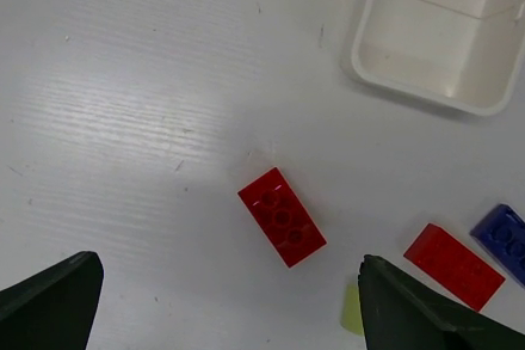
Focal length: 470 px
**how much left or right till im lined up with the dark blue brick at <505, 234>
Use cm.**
Right: 19.6 cm.

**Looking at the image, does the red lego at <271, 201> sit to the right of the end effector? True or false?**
True.

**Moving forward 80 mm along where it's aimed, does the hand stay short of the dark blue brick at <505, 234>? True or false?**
True.

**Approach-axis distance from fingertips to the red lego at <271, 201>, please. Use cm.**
About 12.5 cm.

